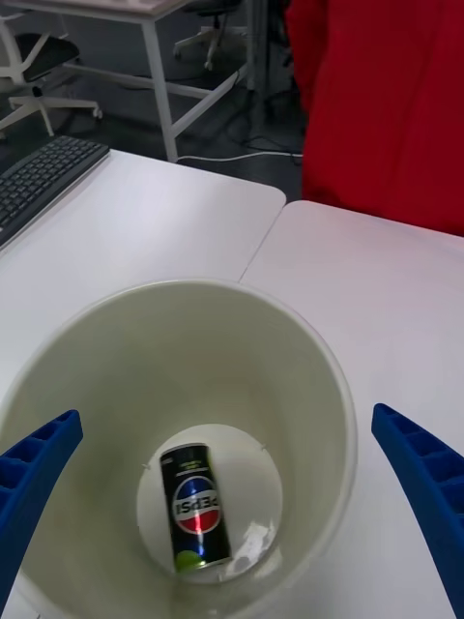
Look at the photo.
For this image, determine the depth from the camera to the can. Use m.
0.336
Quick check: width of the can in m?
0.049
